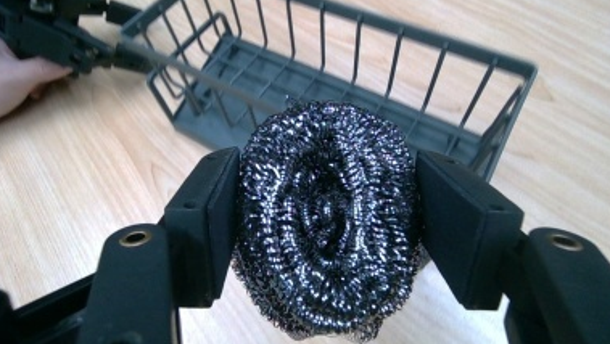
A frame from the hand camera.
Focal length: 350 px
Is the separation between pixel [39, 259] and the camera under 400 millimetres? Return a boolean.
True
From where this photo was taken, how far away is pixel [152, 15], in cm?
Close to 22.9 centimetres.
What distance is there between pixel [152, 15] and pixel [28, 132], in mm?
I'd say 190 millimetres.
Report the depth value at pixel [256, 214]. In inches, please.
Looks like 3.5 inches.
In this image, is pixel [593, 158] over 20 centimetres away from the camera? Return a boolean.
True
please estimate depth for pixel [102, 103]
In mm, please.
327 millimetres.
